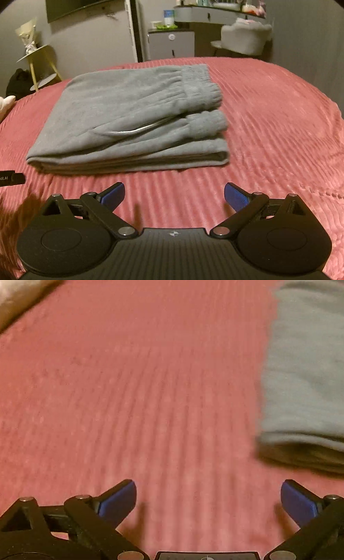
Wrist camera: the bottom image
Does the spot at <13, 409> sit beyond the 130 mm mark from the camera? Yep
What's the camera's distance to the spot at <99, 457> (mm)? About 218 mm from the camera.
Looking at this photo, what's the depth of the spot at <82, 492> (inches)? It's about 7.9 in away.
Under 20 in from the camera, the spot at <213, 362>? Yep
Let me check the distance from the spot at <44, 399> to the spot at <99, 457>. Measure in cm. Around 11.7 cm, point to point.
